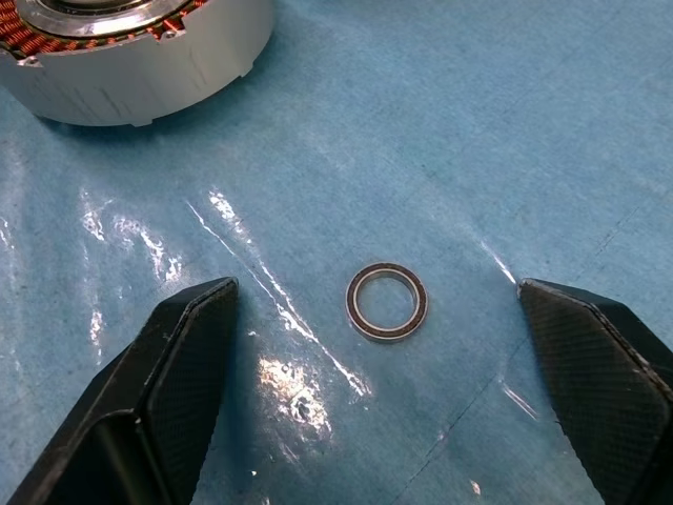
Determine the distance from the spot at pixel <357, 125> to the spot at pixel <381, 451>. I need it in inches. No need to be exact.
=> 4 inches
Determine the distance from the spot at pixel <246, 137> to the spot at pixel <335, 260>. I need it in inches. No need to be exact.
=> 2 inches
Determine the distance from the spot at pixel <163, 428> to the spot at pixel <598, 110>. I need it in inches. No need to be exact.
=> 6 inches
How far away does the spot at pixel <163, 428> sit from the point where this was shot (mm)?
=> 62 millimeters
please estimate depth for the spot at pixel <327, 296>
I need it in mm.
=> 106 millimeters
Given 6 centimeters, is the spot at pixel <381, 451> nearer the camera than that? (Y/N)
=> N
